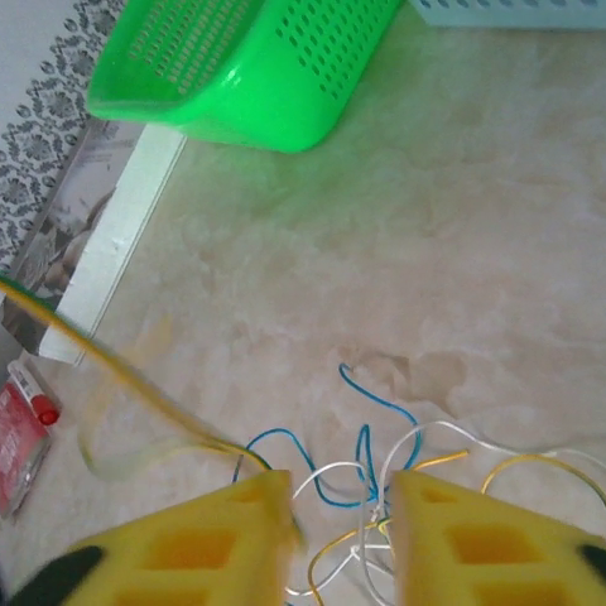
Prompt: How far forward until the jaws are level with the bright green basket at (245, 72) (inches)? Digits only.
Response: 8.6

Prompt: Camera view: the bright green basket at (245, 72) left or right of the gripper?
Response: left

